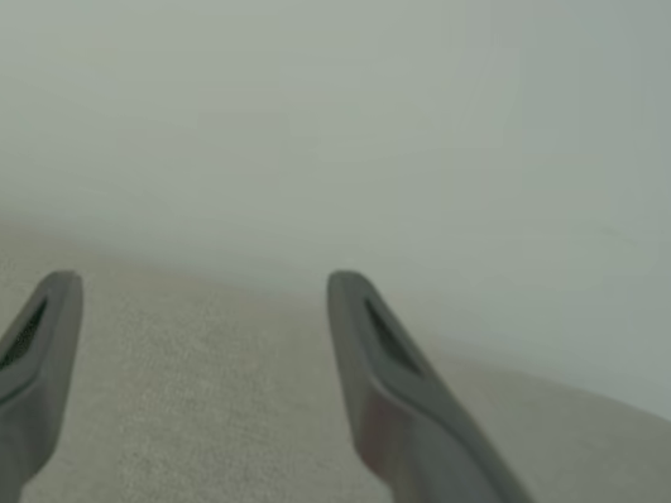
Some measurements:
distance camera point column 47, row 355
3.2in
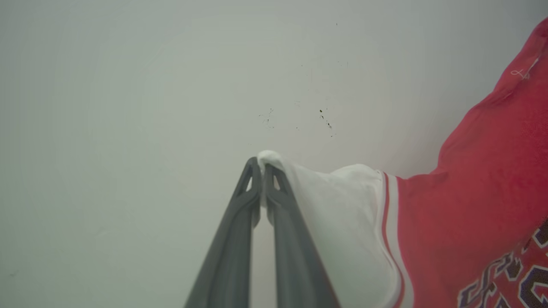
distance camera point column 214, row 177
12.8in
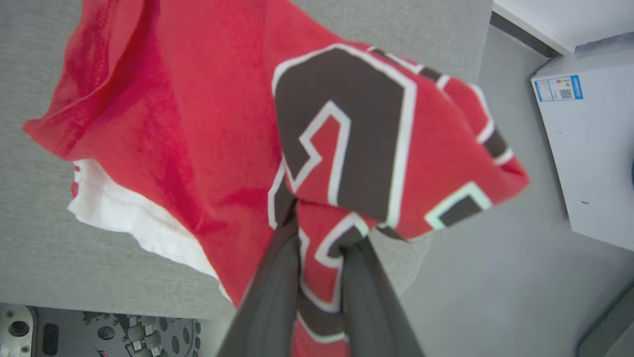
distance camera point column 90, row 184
5.3in
